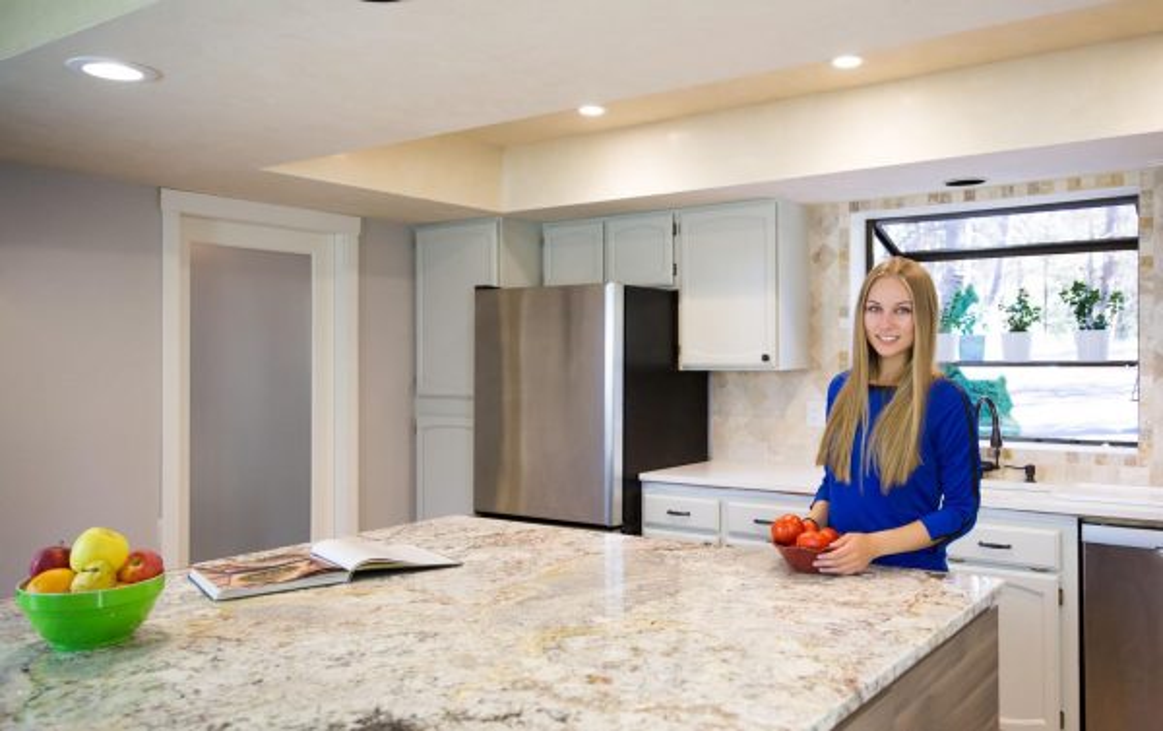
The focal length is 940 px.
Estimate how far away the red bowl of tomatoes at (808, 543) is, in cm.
196.7
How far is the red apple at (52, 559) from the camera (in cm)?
154.1
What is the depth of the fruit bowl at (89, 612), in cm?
147.3
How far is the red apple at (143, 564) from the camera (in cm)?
155.1
